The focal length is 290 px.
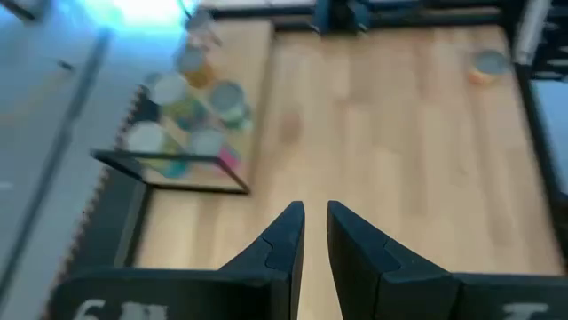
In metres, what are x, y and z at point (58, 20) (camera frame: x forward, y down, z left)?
(2.167, -1.090, 1.744)

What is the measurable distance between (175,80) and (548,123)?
69.2cm

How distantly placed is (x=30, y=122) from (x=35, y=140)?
156mm

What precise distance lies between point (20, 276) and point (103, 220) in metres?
1.38

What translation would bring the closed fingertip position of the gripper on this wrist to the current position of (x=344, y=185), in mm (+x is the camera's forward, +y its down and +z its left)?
(429, 23, -99)

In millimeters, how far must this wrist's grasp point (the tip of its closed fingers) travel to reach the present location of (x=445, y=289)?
72

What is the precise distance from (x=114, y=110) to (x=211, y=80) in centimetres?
147.9

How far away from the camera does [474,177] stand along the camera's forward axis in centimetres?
51.4

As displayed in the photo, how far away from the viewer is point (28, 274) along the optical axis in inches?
56.52

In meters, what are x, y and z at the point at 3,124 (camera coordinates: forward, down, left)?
(1.838, -0.252, 1.827)

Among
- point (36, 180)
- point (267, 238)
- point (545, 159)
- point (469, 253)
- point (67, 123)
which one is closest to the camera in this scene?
point (267, 238)

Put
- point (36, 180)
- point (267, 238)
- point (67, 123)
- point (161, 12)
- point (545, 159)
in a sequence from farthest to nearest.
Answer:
point (161, 12) > point (67, 123) > point (36, 180) > point (545, 159) > point (267, 238)

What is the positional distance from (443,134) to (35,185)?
2067 millimetres

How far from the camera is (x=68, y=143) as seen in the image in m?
1.72

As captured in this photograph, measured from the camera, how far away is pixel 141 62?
1.90 meters

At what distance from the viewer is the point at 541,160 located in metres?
0.51

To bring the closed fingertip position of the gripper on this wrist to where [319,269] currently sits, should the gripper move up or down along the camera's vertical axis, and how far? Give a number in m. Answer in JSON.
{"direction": "down", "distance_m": 0.163}

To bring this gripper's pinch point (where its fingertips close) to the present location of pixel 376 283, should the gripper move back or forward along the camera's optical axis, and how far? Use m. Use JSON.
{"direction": "back", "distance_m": 0.049}

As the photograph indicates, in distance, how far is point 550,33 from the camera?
2.083 ft

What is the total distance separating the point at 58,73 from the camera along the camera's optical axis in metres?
1.95

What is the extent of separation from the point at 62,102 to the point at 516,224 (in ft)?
7.71

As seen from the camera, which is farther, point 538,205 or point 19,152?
point 19,152

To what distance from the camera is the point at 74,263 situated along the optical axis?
54.2 centimetres

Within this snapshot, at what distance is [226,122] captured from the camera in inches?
20.21

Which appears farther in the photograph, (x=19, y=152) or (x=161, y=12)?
(x=161, y=12)

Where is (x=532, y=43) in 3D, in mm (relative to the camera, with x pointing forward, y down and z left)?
(573, -242, -497)

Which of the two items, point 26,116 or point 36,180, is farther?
point 26,116
